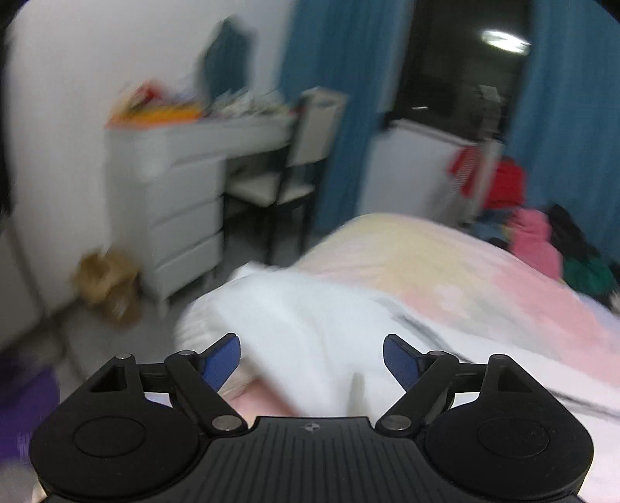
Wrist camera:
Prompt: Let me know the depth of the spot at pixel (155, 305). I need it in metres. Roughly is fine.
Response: 1.2 m

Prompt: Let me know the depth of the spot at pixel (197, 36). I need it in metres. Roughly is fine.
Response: 1.0 m

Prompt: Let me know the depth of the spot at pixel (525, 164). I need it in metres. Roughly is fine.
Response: 1.3 m

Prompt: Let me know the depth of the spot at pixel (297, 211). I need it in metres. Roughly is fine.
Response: 2.1 m

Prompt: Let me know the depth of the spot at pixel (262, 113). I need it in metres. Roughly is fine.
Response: 1.5 m

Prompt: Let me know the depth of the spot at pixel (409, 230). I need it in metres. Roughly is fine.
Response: 0.6 m

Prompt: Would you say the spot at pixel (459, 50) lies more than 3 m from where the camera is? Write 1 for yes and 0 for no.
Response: 0

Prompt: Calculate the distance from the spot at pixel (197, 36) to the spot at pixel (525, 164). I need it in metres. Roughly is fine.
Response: 2.0 m

